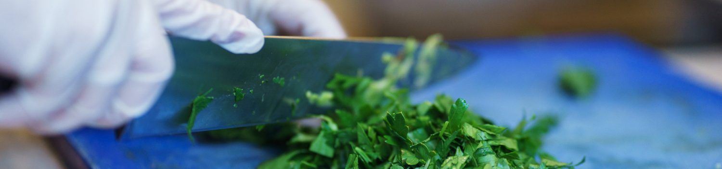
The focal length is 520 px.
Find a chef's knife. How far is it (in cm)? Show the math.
Position in the image: (262, 86)
Edge pixels: (123, 129), (470, 53)
Span in pixels = √((470 - 123)² + (129 - 53)²) = 355 px
True span ≈ 19.0 cm
Distance from the camera = focal length × true span / span in pixels = 520 × 19.0 / 355 = 27.8 cm
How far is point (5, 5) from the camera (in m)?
0.191
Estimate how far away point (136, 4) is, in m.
0.216
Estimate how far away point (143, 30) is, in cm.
21.8
